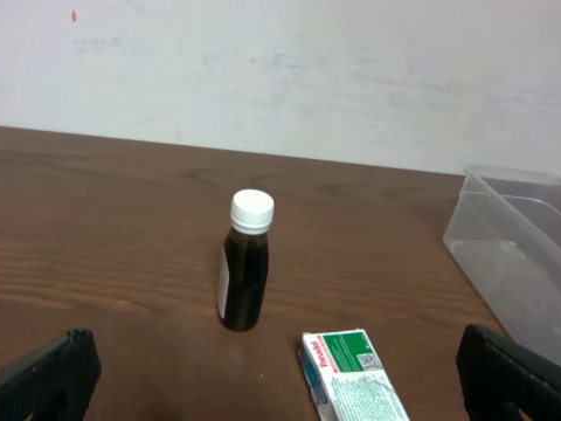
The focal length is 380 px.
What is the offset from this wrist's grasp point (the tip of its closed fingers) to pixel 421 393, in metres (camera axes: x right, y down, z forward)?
(0.110, 0.104, 0.192)

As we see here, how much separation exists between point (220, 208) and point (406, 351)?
0.260 metres

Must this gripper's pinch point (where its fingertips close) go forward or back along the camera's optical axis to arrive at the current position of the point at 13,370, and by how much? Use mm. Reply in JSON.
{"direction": "back", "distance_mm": 27}

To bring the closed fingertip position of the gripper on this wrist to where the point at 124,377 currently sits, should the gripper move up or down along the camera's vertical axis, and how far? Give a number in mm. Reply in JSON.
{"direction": "down", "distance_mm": 82}

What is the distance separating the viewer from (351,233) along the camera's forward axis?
0.465 meters

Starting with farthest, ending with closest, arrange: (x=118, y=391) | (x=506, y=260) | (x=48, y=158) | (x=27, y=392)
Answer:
1. (x=48, y=158)
2. (x=506, y=260)
3. (x=118, y=391)
4. (x=27, y=392)

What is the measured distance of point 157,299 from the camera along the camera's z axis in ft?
1.059

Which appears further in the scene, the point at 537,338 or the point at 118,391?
the point at 537,338

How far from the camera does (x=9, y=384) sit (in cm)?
6.4

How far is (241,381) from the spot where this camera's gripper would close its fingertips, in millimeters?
199

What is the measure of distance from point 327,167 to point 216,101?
20.3 cm

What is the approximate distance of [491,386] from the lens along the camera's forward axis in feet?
0.271

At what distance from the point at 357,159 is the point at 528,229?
0.339m

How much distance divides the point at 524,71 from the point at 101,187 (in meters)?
0.638

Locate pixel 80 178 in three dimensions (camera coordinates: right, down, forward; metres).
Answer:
(-0.255, -0.041, 0.472)

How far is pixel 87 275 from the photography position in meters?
0.333

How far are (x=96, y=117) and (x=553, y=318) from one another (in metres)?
0.613

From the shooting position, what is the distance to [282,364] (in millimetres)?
290

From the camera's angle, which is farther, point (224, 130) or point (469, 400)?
point (224, 130)

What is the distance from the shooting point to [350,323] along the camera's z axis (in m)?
0.338

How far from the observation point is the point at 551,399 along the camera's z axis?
66mm

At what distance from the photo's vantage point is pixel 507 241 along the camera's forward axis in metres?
0.371

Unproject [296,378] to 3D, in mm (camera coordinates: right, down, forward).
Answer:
(11, 124, 281)

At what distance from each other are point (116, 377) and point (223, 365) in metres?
0.075

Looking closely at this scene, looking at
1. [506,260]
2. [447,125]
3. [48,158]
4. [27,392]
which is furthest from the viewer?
[447,125]

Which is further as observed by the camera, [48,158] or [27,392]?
[48,158]

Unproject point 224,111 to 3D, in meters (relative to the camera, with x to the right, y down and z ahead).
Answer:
(-0.086, -0.152, 0.584)
